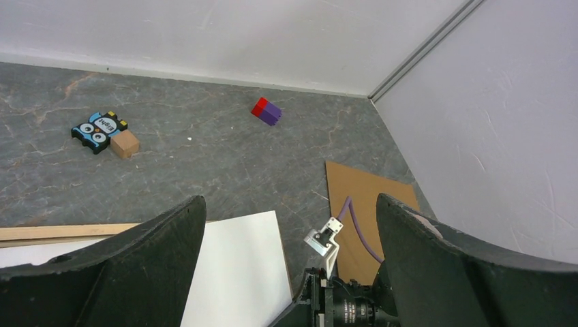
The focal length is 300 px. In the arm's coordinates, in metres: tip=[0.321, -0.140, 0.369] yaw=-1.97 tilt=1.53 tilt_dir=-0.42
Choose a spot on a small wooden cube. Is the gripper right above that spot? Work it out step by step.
Small wooden cube: pixel (125, 143)
Going straight down, the gripper lands at: (168, 316)
Offset right in the picture ≈ -0.125 m
Offset up in the picture ≈ 0.233 m
Picture right, in the arm's axes = (cos(yaw), sin(yaw)) = (cos(-1.97), sin(-1.97)) = (-0.389, -0.921)
Picture up, in the arm's axes = (-sin(yaw), cos(yaw)) = (0.921, -0.389)
Move = offset right · picture right + offset up · picture up = -0.125 · (-0.389, -0.921) + 0.233 · (0.921, -0.389) = (0.263, 0.024) m
Goal = tip + move = (0.321, -0.140) + (0.263, 0.024) = (0.584, -0.116) m
Distance to move = √(0.263² + 0.024²) = 0.264 m
Lined up (within 0.02 m)? 0.264 ≥ 0.02, so no
